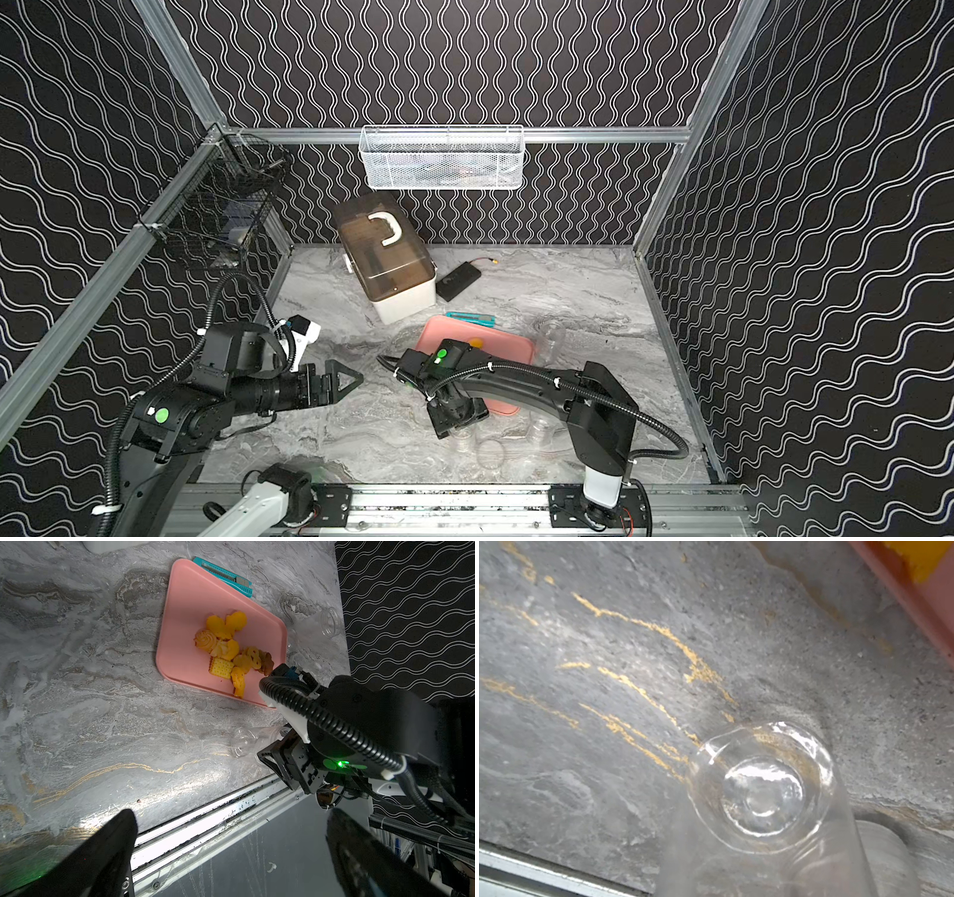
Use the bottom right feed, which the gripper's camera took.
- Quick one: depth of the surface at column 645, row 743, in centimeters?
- Somewhere near 17.4 cm.
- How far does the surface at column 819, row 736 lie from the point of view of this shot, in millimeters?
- Depth: 164 mm.
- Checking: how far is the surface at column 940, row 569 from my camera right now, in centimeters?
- Around 13.2 cm.
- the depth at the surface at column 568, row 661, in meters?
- 0.163 m, roughly.
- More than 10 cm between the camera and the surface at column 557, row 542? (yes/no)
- Yes
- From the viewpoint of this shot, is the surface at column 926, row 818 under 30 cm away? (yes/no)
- Yes
